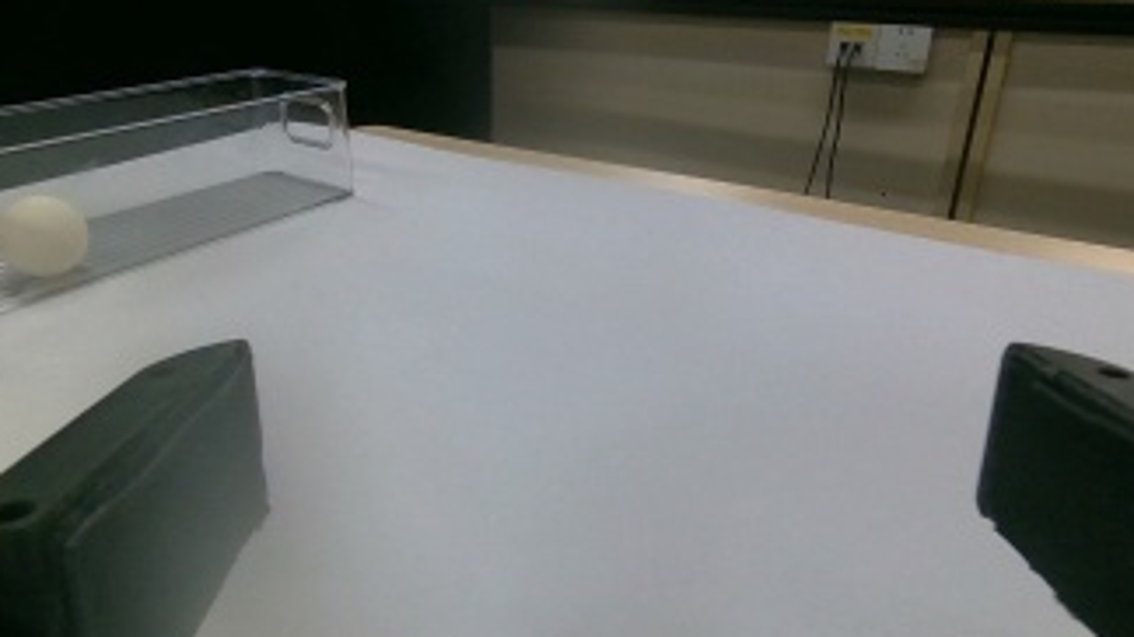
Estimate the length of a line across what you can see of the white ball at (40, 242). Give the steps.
Actual span: about 3.7 cm
Endpoints: (40, 197), (40, 274)
Apparent span = 274 - 197 = 77 px
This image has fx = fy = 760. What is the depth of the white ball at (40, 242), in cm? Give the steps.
Depth = focal length * actual span / apparent span = 760 * 3.7 / 77 = 36.5 cm
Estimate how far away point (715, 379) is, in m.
0.29
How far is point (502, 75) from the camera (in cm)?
188.1
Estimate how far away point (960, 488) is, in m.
0.23
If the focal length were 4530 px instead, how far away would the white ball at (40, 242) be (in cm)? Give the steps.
Depth = focal length * actual span / apparent span = 4530 * 3.7 / 77 = 217.7 cm
